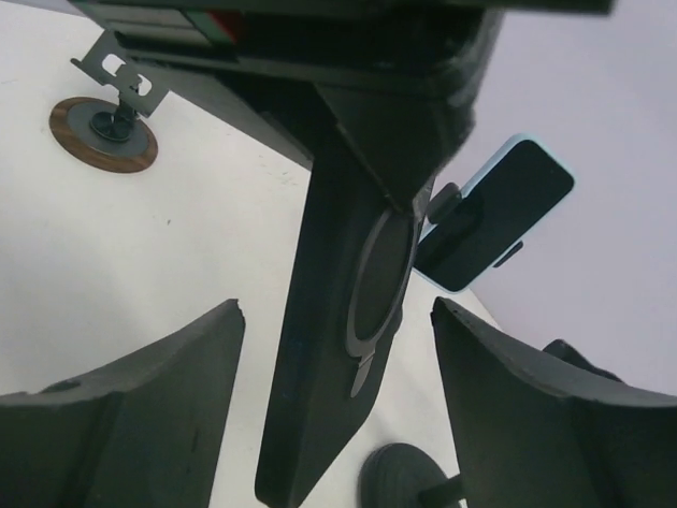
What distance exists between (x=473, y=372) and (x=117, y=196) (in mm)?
367

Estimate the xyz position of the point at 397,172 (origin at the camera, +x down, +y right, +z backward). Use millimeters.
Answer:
(-17, 12, -87)

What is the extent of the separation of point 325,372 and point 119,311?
0.857 ft

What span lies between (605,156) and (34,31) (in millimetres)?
687

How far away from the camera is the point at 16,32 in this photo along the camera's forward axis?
41.6 cm

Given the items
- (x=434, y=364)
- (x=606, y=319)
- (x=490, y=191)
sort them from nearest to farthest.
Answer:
(x=490, y=191) → (x=434, y=364) → (x=606, y=319)

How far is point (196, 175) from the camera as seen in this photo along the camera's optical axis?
45.5 centimetres

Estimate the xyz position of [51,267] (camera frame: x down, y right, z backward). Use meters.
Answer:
(0.010, -0.209, -0.303)

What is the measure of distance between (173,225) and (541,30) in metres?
0.53

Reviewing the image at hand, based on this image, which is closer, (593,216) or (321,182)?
(321,182)

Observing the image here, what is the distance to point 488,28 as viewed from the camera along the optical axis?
4.9cm

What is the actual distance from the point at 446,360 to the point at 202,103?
0.10 meters

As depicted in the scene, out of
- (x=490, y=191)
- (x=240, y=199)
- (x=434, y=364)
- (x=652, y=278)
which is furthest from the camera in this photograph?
(x=652, y=278)

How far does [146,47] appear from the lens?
0.234 ft

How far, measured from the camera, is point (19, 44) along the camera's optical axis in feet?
1.34

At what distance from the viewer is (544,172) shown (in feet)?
1.11

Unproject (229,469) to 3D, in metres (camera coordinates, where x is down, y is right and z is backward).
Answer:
(0.155, -0.078, -0.297)

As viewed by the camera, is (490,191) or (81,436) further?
(490,191)

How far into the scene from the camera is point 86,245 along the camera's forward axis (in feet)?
1.08

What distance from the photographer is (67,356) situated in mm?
276

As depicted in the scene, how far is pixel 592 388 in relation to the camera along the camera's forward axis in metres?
0.07

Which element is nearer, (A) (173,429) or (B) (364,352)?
(A) (173,429)

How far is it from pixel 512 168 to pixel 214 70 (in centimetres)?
31.3
